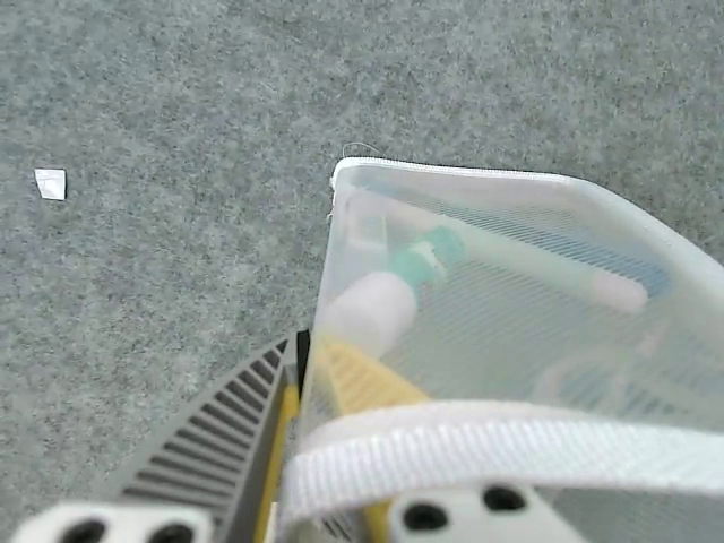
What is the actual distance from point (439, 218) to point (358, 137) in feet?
0.277

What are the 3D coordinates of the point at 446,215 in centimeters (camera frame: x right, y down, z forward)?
(3.7, -1.9, 19.9)

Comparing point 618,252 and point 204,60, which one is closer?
point 618,252

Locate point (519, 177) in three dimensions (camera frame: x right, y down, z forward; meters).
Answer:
(0.078, -0.040, 0.237)

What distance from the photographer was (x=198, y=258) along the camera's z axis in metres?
0.256

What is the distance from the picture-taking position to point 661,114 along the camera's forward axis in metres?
0.279

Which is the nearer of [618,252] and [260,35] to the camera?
[618,252]

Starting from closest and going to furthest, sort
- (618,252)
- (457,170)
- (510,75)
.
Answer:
(618,252), (457,170), (510,75)

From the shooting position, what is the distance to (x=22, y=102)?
24.3cm

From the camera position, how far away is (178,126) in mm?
251

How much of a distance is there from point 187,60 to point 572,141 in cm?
20.1

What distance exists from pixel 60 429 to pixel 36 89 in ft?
0.538

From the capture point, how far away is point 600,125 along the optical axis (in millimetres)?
275

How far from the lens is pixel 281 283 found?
26.2 cm

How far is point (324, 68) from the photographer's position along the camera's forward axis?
25.7 centimetres

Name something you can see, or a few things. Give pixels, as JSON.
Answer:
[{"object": "pouch", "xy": [509, 328]}]

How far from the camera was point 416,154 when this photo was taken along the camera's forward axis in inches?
10.37

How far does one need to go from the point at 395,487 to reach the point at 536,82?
25.9 cm
